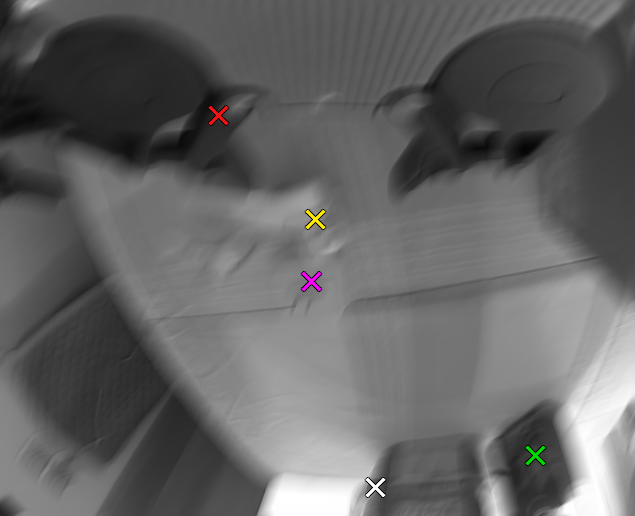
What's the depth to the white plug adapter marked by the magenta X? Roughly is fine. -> 250 millimetres
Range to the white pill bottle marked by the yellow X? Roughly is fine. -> 184 millimetres
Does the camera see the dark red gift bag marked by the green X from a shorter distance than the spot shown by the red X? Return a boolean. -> false
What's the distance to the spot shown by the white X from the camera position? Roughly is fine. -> 321 millimetres
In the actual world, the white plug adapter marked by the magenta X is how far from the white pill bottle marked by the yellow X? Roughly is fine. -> 78 millimetres
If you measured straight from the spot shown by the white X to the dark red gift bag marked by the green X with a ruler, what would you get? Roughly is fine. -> 228 millimetres
